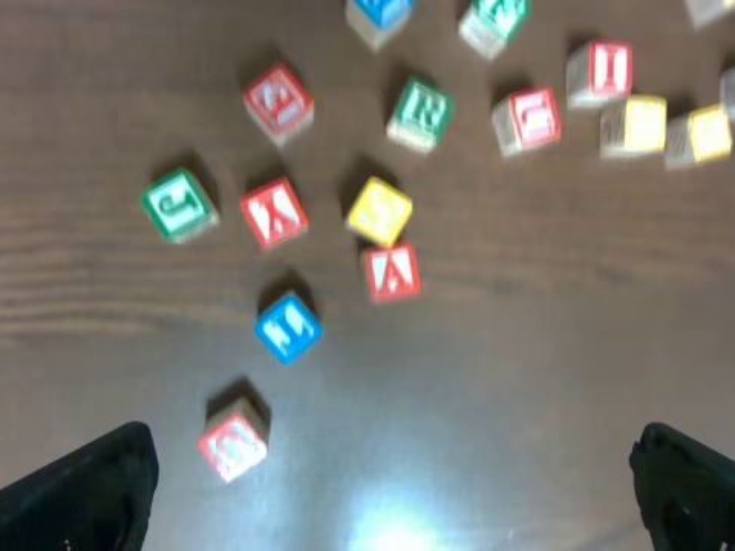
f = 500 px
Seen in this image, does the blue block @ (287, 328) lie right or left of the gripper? Left
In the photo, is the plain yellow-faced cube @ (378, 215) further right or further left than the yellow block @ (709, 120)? Left
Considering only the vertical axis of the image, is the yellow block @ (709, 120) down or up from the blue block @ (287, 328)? Up
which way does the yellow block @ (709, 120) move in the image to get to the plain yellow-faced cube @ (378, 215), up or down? Down
